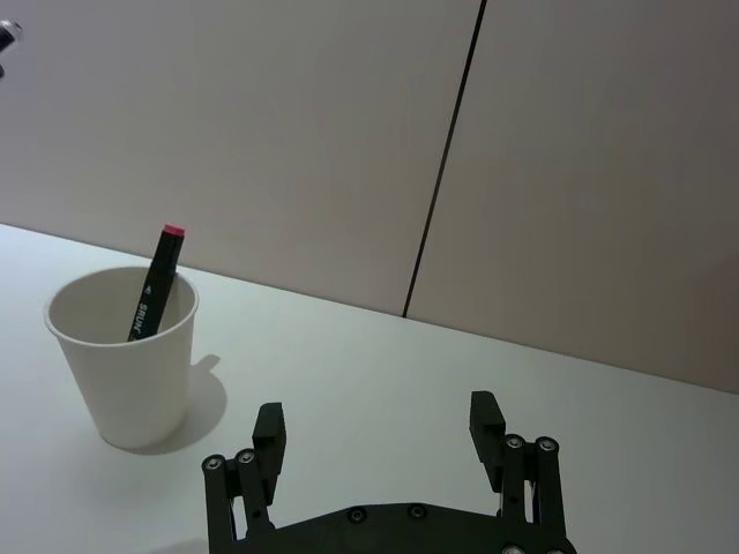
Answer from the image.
Question: What distance separates the black marker at (152, 287) from the camera?
Answer: Around 31.4 cm.

Question: Guess how far the pen holder at (125, 359) is from the lens.
Answer: Roughly 27.6 cm from the viewpoint.

Question: At what distance from the camera does pixel (285, 501) appear?
Answer: I'd estimate 32.9 cm.

